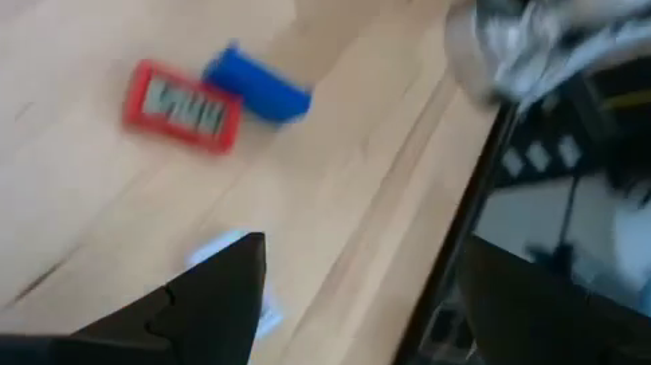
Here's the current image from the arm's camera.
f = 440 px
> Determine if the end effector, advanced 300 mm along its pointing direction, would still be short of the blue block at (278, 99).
No
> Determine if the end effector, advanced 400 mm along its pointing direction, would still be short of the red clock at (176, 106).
No
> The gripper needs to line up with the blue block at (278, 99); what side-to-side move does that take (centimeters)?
3.6 cm to the left
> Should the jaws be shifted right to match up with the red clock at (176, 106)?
No
